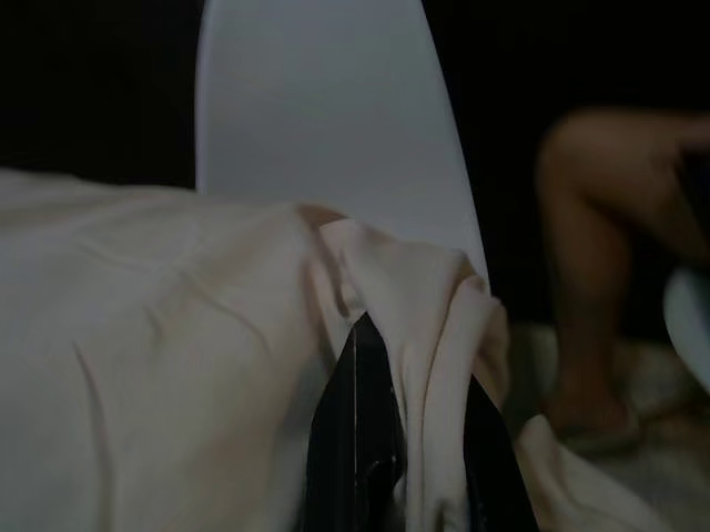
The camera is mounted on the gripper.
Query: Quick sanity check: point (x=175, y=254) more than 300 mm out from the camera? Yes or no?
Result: No.
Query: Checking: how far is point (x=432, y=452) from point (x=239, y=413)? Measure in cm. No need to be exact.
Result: 5 cm.
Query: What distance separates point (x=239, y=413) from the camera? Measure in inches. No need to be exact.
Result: 4 in.
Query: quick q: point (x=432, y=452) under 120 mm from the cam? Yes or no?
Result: Yes.
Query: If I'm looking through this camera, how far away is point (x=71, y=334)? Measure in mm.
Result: 113 mm.
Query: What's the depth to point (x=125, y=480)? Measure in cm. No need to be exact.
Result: 8 cm.
